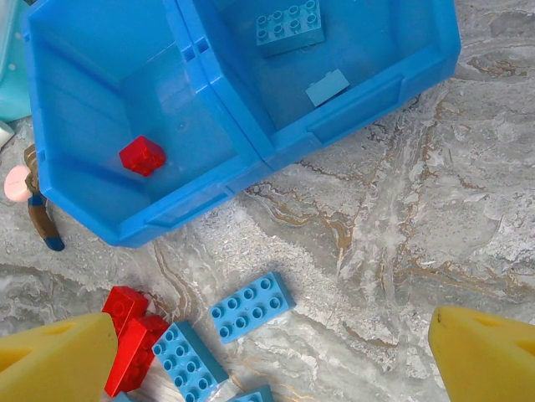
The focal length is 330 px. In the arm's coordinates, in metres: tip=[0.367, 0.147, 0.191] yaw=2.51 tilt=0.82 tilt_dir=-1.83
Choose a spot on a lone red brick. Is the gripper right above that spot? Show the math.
Lone red brick: at (142, 155)
Spot straight below the gripper: (355, 312)
Gap right in the image ≈ -0.184 m
Gap up in the image ≈ 0.149 m
Image right, in the arm's axes = (cos(yaw), sin(yaw)) = (cos(2.51), sin(2.51)) = (-0.807, 0.590)
Image up, in the arm's axes = (-sin(yaw), cos(yaw)) = (-0.590, -0.807)
Move = gap right × image right + gap up × image up = -0.184 × (-0.807, 0.590) + 0.149 × (-0.590, -0.807) = (0.061, -0.229) m
Target = tip + move = (0.367, 0.147) + (0.061, -0.229) = (0.428, -0.082) m
Length of the move = √(0.061² + (-0.229)²) = 0.237 m
Lined up (within 0.02 m)? 0.237 ≥ 0.02, so no
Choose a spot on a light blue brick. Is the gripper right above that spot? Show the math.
Light blue brick: at (288, 25)
Spot straight below the gripper: (355, 312)
Gap right in the image ≈ -0.032 m
Gap up in the image ≈ 0.258 m
Image right, in the arm's axes = (cos(yaw), sin(yaw)) = (cos(2.51), sin(2.51)) = (-0.807, 0.590)
Image up, in the arm's axes = (-sin(yaw), cos(yaw)) = (-0.590, -0.807)
Move = gap right × image right + gap up × image up = -0.032 × (-0.807, 0.590) + 0.258 × (-0.590, -0.807) = (-0.126, -0.227) m
Target = tip + move = (0.367, 0.147) + (-0.126, -0.227) = (0.241, -0.080) m
Length of the move = √((-0.126)² + (-0.227)²) = 0.260 m
Lined up (within 0.02 m)? 0.260 ≥ 0.02, so no
